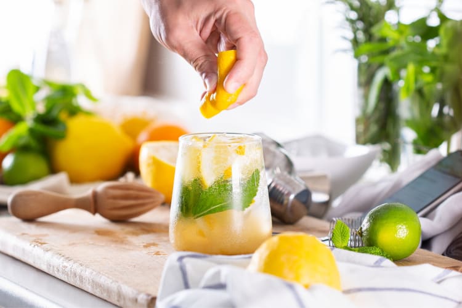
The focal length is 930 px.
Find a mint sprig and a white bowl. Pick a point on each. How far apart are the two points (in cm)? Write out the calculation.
Mint sprig: pixel (217, 196), depth: about 78.3 cm
White bowl: pixel (331, 161), depth: about 112.7 cm
Offset in the image plane: about 13.6 cm
Depth offset = 112.7 - 78.3 = 34.4 cm
Distance = sqrt(offset in the image plane^2 + depth offset^2) = sqrt(13.6^2 + 34.4^2) = 37.0 cm
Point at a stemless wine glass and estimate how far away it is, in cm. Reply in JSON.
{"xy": [220, 194], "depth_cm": 78.3}
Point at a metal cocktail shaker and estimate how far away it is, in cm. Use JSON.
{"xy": [284, 183], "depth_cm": 96.8}
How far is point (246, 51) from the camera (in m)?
0.852
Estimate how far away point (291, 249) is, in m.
0.682
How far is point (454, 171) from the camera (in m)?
0.945
